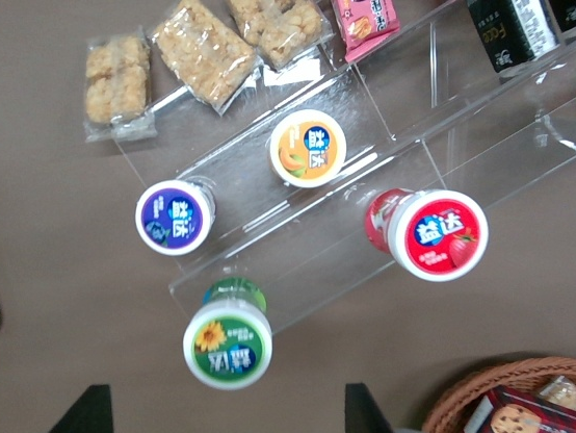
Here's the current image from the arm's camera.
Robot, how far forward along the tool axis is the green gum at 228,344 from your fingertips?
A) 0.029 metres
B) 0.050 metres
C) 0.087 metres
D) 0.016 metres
C
